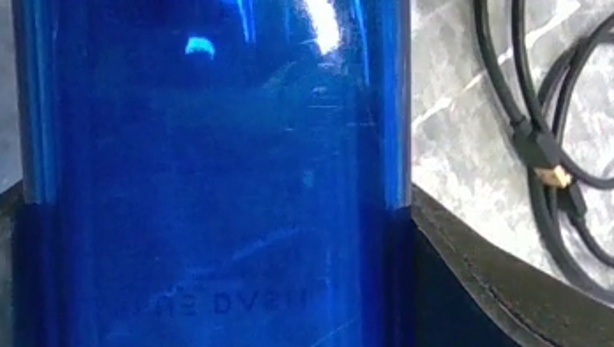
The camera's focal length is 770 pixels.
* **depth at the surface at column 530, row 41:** 0.35m
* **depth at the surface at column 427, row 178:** 0.31m
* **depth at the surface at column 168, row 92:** 0.11m
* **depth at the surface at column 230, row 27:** 0.11m
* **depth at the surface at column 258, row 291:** 0.12m
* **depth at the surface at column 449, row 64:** 0.31m
